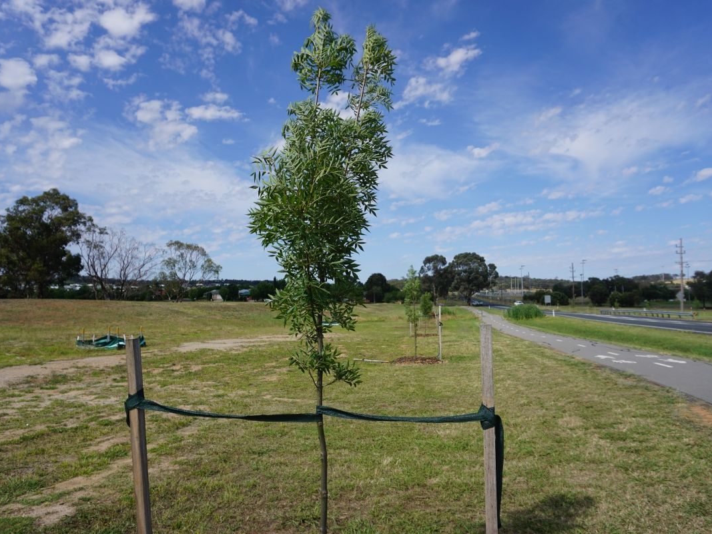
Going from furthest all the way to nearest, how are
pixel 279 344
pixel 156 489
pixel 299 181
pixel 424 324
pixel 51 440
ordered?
pixel 424 324, pixel 279 344, pixel 51 440, pixel 156 489, pixel 299 181

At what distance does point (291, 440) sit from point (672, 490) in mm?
5211

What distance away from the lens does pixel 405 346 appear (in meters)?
24.0

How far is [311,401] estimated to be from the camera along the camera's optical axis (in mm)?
10411

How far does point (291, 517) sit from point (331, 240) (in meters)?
3.01

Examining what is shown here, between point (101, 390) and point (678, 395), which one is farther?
point (101, 390)

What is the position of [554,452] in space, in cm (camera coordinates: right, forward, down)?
(288, 634, 268)

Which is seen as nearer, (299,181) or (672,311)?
(299,181)

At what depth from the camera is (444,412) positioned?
29.0ft

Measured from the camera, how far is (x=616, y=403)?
904 centimetres

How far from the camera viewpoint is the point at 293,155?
348 centimetres

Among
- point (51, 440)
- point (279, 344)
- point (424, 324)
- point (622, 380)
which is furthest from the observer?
point (424, 324)

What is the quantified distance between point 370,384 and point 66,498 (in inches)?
329

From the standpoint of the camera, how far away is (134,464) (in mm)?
3418

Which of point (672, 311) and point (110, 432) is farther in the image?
point (672, 311)

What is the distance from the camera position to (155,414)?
361 inches

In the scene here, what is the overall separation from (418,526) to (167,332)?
117 ft

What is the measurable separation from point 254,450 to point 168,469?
1240 mm

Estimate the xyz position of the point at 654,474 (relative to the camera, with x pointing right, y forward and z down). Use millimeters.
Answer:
(3655, 5317, 2540)

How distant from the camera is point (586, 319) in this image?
141 ft

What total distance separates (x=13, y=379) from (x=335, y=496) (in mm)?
13446

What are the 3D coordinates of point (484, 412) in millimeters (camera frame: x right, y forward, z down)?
(963, 3296, 1089)

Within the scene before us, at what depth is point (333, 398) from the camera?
34.4 feet
